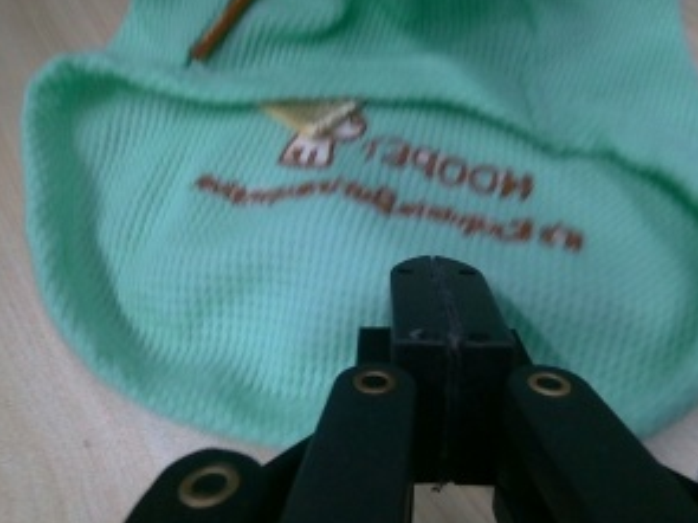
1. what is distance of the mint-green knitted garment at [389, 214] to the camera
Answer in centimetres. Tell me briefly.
From the lens, the mint-green knitted garment at [389, 214] is about 11cm away.
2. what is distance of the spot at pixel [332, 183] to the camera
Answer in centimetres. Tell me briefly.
From the lens, the spot at pixel [332, 183] is about 13cm away.
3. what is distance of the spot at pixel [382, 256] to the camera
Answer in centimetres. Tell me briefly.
From the lens, the spot at pixel [382, 256] is about 10cm away.
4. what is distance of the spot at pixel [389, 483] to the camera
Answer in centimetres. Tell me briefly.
From the lens, the spot at pixel [389, 483] is about 5cm away.
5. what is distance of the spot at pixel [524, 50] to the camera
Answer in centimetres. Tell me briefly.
From the lens, the spot at pixel [524, 50] is about 14cm away.
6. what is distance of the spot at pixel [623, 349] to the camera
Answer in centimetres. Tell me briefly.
From the lens, the spot at pixel [623, 349] is about 9cm away.
